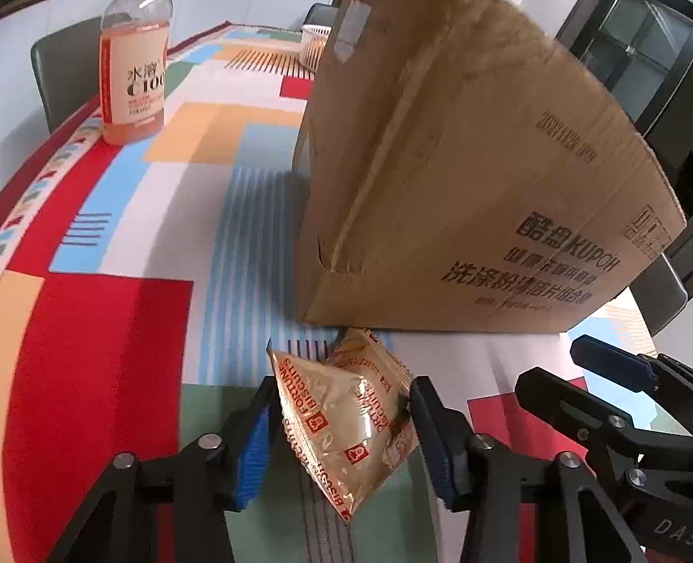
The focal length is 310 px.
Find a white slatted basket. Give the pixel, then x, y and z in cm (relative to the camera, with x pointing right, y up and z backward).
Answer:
(313,45), at (-5.4, 39.6, -40.0)

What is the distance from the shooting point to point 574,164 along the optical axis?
0.079 metres

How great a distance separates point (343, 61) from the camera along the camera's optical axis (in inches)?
4.11

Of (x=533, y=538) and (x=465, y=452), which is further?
(x=533, y=538)

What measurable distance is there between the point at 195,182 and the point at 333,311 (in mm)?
143

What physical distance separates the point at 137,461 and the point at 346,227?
0.095 metres

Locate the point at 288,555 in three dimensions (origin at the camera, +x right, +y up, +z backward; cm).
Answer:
(-2.4, -10.8, -8.4)

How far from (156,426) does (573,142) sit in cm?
18.8

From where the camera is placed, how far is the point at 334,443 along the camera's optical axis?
0.086 m

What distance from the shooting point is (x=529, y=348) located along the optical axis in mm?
199

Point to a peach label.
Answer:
[135, 70]

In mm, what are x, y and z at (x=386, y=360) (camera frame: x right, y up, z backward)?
(16, -32, -121)

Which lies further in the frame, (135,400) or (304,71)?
(304,71)

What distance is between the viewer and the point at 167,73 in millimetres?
301

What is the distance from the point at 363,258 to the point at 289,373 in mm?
48

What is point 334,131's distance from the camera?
106mm

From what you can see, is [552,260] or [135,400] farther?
[552,260]

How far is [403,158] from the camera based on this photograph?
0.257 ft

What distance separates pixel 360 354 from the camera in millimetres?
121
